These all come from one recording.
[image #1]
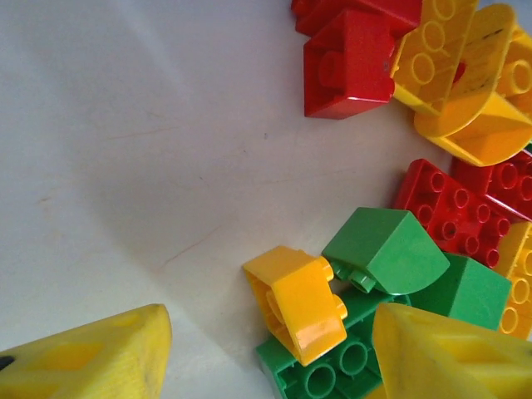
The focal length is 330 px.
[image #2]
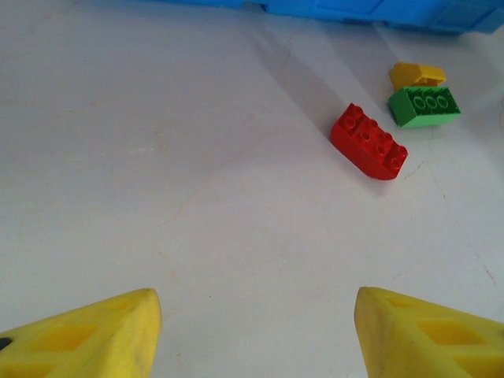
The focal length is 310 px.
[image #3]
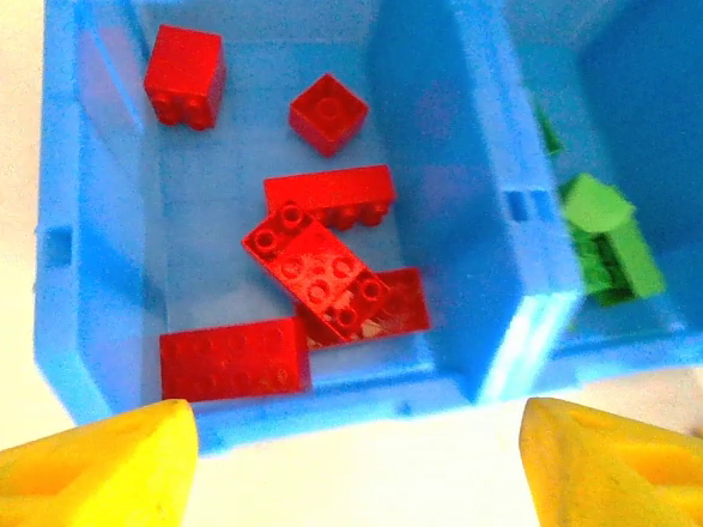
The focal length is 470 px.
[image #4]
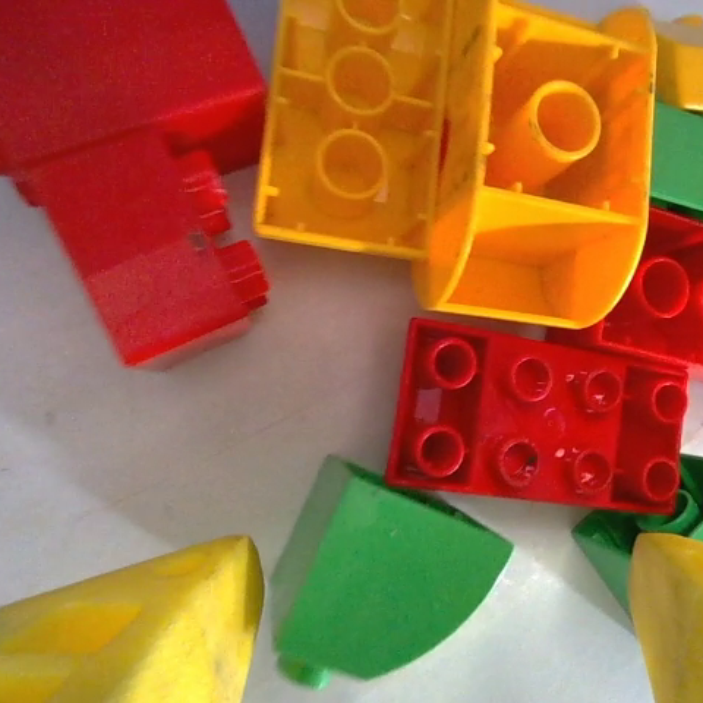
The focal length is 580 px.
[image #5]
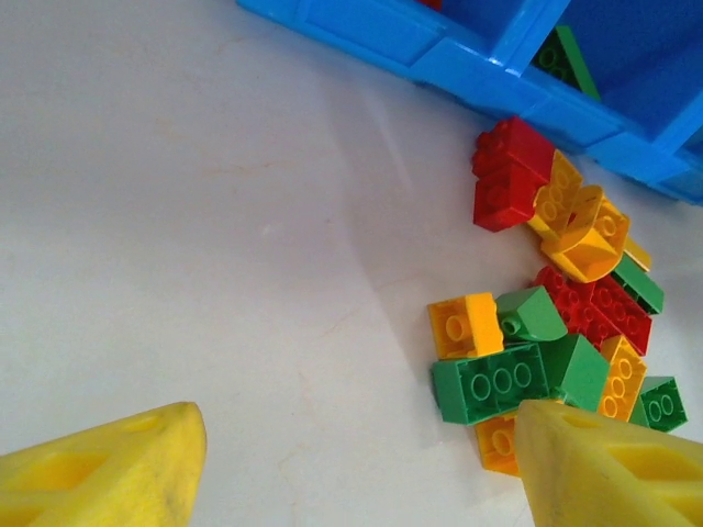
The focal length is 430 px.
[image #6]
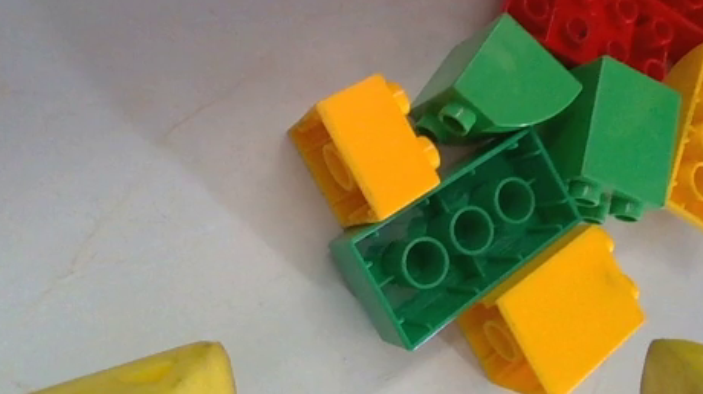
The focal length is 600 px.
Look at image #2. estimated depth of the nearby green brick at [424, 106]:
27.7 cm
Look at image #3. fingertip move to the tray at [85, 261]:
7.9 cm left, 0.9 cm up, 5.2 cm forward
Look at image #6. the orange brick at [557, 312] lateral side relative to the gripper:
right
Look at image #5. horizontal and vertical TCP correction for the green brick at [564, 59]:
15.6 cm right, 7.0 cm up
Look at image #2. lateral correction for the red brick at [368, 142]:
8.6 cm right
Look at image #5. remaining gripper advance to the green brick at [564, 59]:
28.8 cm
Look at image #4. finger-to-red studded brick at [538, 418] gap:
3.5 cm
